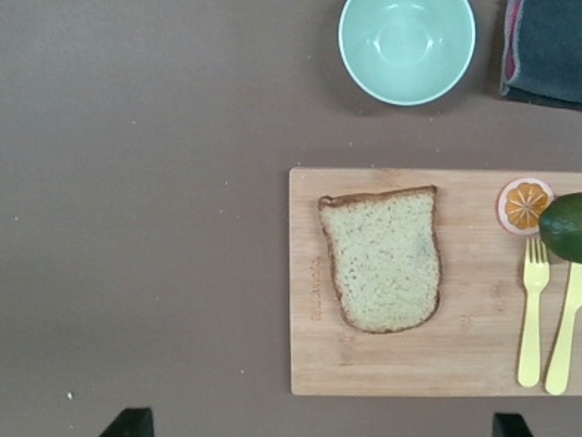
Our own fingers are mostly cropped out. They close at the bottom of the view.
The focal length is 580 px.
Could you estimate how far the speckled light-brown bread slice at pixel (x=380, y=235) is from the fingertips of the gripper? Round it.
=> 40 cm
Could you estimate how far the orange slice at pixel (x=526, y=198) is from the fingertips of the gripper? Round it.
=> 44 cm
